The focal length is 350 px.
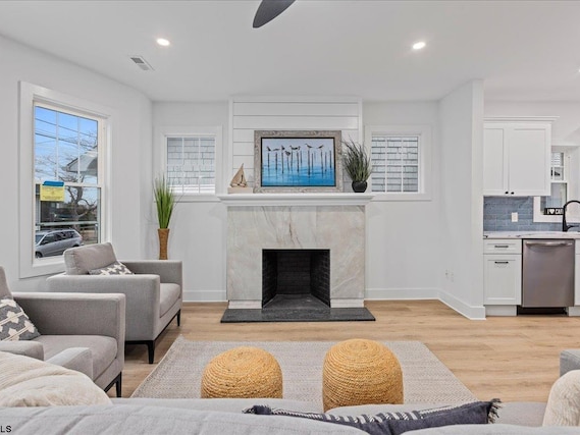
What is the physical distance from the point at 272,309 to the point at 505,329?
2508 millimetres

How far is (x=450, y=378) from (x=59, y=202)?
387cm

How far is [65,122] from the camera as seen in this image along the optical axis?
3574mm

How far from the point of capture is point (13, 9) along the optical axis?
2536mm

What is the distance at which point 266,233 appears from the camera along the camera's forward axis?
4.25 meters

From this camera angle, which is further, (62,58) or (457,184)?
(457,184)

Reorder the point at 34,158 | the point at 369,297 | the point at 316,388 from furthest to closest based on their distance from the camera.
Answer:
the point at 369,297
the point at 34,158
the point at 316,388

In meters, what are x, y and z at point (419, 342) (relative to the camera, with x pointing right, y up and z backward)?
(1.19, -1.15, -3.17)

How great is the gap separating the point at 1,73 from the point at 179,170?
2117 millimetres

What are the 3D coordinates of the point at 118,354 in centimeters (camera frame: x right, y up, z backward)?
(-107, -85, -215)

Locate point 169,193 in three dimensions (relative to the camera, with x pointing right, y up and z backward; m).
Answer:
(-1.58, 0.32, -4.53)

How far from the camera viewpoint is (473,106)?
3.85 m

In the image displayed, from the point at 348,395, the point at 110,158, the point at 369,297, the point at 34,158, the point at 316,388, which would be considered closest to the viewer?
the point at 348,395

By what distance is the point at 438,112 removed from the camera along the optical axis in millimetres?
4700

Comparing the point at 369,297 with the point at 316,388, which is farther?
the point at 369,297

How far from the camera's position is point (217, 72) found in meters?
3.68

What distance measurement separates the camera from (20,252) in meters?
3.05

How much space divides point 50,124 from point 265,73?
7.28 feet

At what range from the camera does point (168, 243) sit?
464 centimetres

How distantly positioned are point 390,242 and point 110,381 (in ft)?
12.0

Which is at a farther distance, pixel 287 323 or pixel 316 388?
pixel 287 323

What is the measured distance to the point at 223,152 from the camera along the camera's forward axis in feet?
15.3

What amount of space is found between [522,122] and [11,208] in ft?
18.1
